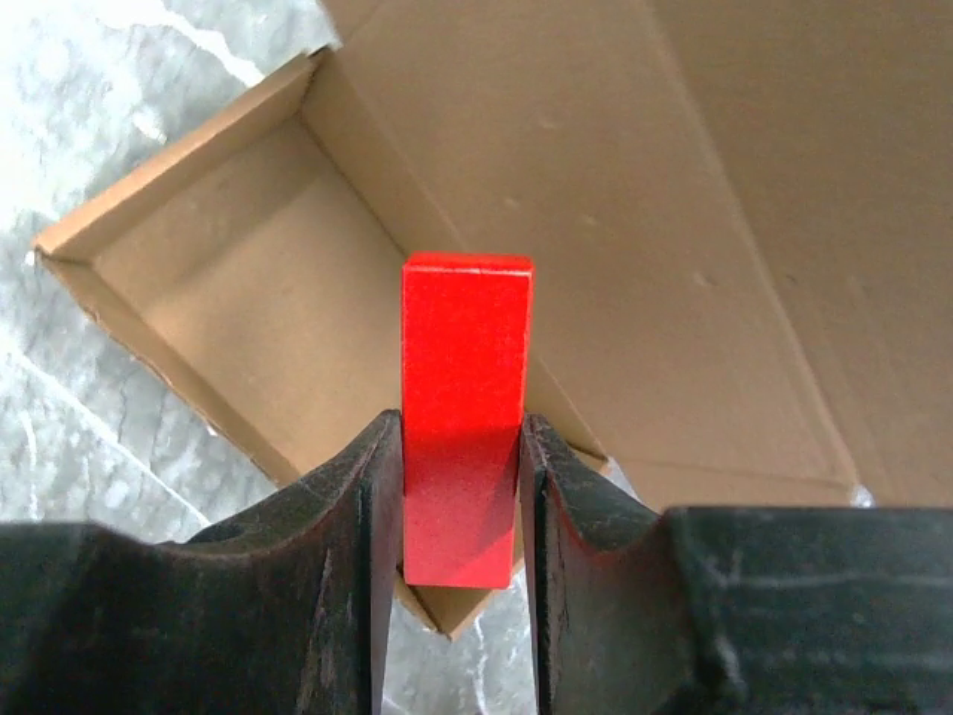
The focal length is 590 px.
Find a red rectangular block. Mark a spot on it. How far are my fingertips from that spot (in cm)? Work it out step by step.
Where the fingertips would meet: at (475, 419), depth: about 14.9 cm
Red rectangular block: at (468, 304), depth: about 12.6 cm
Ahead = object depth - fingertip depth = 12.6 - 14.9 = -2.3 cm
Right of the fingertips: about -0.1 cm
Down from the fingertips: about -2.7 cm
Total distance = sqrt(ahead^2 + right^2 + down^2) = sqrt((-2.3)^2 + (-0.1)^2 + (-2.7)^2) = 3.5 cm
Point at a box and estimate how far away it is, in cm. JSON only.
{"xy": [719, 178], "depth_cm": 12.2}
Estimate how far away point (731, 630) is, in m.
0.04
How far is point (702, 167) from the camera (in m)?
0.12
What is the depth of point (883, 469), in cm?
14.4
